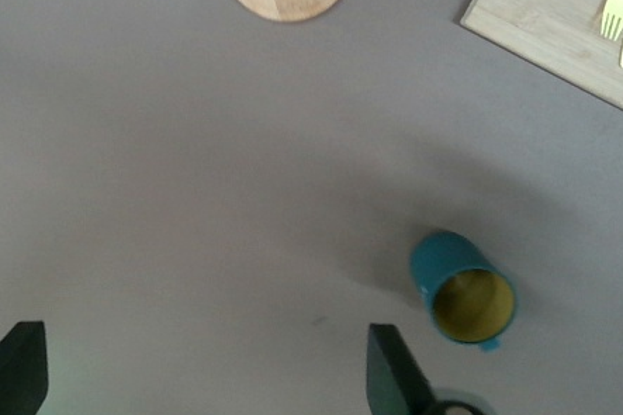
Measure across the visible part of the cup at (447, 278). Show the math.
Real span ≈ 11.5 cm
Endpoints: (416, 247), (501, 331)
Apparent span = √((501 − 416)² + (331 − 247)²) = 120 px
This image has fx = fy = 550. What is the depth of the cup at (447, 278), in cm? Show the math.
Depth = focal length × real span ÷ apparent span = 550 × 11.5 ÷ 120 = 52.7 cm
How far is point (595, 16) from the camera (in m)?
0.527
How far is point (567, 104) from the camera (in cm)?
56.2
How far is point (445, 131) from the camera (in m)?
0.577
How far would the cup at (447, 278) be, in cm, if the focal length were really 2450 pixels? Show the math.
Depth = focal length × real span ÷ apparent span = 2450 × 11.5 ÷ 120 = 234.8 cm
